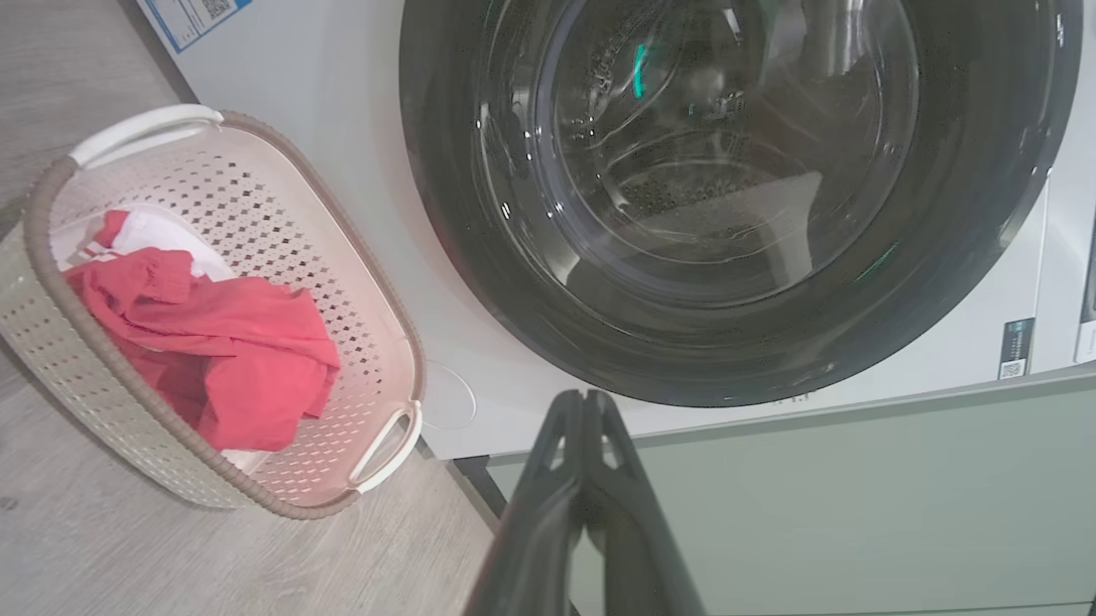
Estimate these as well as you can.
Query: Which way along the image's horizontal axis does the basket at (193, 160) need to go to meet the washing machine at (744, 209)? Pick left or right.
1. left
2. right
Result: 2
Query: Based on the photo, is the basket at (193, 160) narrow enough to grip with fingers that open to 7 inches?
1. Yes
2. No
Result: 2
